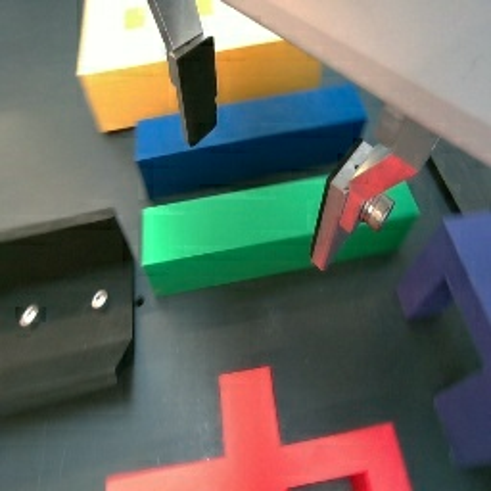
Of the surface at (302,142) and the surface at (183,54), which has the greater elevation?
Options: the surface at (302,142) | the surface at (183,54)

the surface at (183,54)

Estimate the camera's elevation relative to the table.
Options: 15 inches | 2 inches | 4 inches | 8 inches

8 inches

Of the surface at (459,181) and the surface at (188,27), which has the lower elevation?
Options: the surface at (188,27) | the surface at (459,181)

the surface at (459,181)

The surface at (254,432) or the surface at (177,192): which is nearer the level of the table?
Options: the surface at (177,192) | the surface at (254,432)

the surface at (177,192)

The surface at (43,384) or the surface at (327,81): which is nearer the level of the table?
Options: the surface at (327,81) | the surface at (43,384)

the surface at (327,81)

